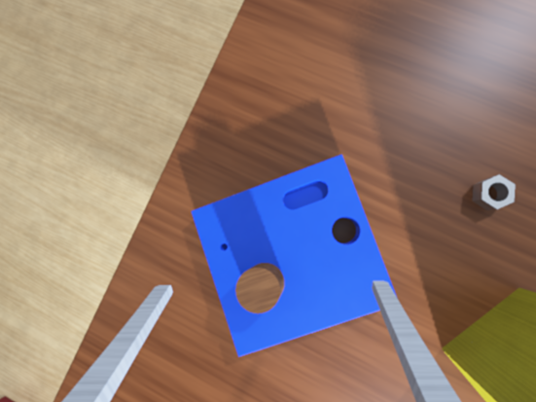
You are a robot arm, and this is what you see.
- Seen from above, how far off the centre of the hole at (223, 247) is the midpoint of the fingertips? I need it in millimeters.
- 45 millimeters
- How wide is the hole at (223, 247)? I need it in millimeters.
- 5 millimeters
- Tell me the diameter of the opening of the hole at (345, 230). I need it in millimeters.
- 18 millimeters
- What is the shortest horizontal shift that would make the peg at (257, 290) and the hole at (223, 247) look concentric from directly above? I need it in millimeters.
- 36 millimeters
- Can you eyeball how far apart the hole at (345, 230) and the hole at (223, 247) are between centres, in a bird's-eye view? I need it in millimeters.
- 81 millimeters
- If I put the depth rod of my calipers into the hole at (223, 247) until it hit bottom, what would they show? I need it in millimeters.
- 4 millimeters
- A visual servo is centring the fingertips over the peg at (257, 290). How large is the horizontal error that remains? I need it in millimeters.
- 19 millimeters
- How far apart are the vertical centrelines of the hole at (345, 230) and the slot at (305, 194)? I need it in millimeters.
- 35 millimeters
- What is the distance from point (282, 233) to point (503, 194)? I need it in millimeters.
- 146 millimeters
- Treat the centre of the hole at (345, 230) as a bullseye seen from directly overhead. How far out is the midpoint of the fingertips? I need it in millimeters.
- 43 millimeters
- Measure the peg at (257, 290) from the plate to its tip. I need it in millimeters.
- 21 millimeters
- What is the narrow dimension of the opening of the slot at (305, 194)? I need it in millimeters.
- 14 millimeters
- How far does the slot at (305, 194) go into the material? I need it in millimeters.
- 4 millimeters
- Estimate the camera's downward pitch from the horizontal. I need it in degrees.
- 78°
